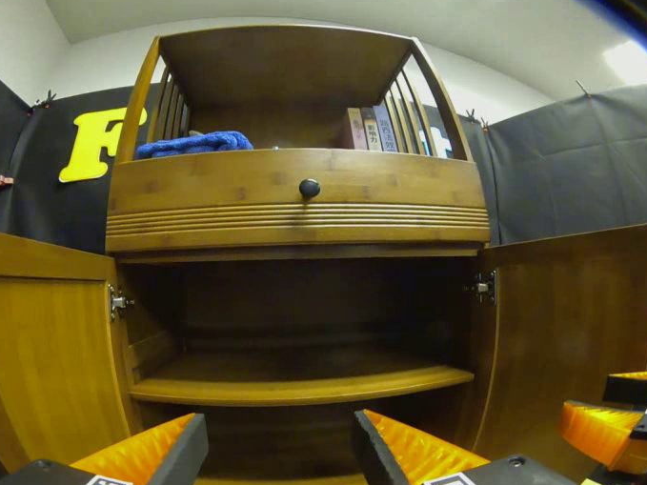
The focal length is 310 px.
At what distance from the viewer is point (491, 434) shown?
0.32m

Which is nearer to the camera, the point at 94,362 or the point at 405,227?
the point at 94,362

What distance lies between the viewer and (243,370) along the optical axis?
18.79 inches

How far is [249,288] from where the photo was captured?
70.8 centimetres

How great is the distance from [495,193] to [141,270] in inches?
54.34

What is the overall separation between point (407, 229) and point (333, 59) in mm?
563

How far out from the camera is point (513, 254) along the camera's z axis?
1.174 feet

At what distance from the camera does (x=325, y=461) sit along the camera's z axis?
0.51m

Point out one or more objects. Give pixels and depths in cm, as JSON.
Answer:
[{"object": "blue cloth", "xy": [193, 145], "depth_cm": 44.0}, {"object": "wooden shoe cabinet", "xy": [299, 203], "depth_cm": 39.7}]

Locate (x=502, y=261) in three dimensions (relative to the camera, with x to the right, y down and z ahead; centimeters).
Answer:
(25.4, 2.3, 37.7)

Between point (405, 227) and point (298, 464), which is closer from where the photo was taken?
point (405, 227)

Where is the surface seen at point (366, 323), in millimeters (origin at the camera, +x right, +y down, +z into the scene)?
(114, 230, 746)

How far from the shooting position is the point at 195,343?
0.65m

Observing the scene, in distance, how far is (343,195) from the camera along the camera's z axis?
407mm

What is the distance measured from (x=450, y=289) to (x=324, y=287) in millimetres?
322

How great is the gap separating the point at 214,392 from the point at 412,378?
0.966ft

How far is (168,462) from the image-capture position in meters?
0.07

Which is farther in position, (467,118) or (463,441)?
(467,118)
